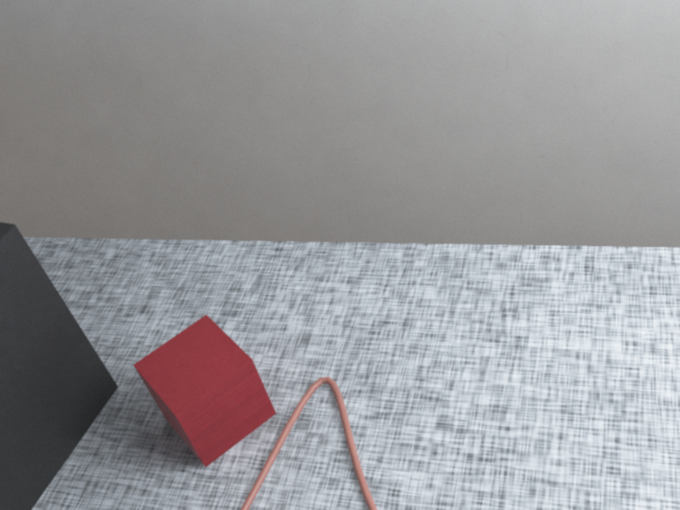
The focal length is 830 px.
**distance from camera to the block seen at x=206, y=388?**
38.3cm.

**distance camera the spot at pixel x=8, y=309**
37.8cm.

**Check whether the spot at pixel x=481, y=284 lies at a greater depth than the spot at pixel x=369, y=509.**
Yep.

**Along the viewing direction, how far away is the spot at pixel x=225, y=288?**
49.4cm.

**Is it the spot at pixel x=202, y=144 or the spot at pixel x=545, y=260 that's closer to the camera?**
The spot at pixel x=545, y=260.

**So how far away from us is the spot at pixel x=8, y=257 in this picture?**
37.5cm.

**Straight-line distance, the block seen at x=206, y=388 to the spot at pixel x=202, y=144?**
41.2cm.

**Now find how far the spot at pixel x=225, y=288 is from the spot at pixel x=8, y=309.**
14.3cm.

